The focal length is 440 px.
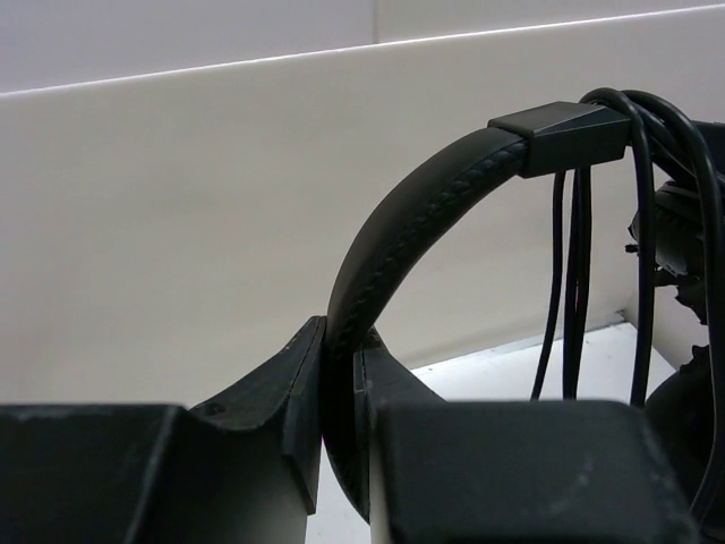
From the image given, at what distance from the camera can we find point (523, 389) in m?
0.776

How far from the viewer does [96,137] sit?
416 mm

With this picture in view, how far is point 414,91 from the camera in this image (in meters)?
0.477

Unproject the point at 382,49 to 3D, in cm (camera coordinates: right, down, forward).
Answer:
(1.7, -23.0, 44.2)

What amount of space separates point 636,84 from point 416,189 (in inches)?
23.64

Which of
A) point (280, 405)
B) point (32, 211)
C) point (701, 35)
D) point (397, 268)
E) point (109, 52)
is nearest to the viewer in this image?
point (280, 405)

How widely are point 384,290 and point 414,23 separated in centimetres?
42.3

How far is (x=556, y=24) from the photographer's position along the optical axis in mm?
480

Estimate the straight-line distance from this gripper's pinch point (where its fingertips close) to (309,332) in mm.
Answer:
27

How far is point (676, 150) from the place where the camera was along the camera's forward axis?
0.117 metres

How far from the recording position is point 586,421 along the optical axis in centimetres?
3.3

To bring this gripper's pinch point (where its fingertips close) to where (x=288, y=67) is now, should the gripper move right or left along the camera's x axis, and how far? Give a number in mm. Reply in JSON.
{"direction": "left", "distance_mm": 69}

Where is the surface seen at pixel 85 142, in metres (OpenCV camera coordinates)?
(-0.266, -0.129, 0.416)

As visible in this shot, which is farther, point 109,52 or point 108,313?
point 108,313

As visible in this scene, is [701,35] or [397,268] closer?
[397,268]

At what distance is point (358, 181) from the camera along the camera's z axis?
0.529 m

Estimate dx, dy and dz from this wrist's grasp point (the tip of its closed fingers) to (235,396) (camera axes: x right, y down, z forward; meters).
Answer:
(-0.018, 0.005, -0.068)

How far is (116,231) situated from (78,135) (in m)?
0.110

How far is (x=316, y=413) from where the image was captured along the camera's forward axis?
106mm

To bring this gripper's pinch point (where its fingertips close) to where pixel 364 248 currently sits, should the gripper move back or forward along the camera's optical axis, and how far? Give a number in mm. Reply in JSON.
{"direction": "back", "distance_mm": 35}

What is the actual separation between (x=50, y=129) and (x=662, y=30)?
2.196ft

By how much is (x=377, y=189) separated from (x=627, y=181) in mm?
409

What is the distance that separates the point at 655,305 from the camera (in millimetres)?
869

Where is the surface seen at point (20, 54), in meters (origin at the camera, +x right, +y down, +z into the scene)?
(-0.289, -0.188, 0.369)

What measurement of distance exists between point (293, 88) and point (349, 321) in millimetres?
388

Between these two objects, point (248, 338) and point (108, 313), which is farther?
point (248, 338)

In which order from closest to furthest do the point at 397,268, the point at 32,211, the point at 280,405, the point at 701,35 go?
the point at 280,405
the point at 397,268
the point at 32,211
the point at 701,35
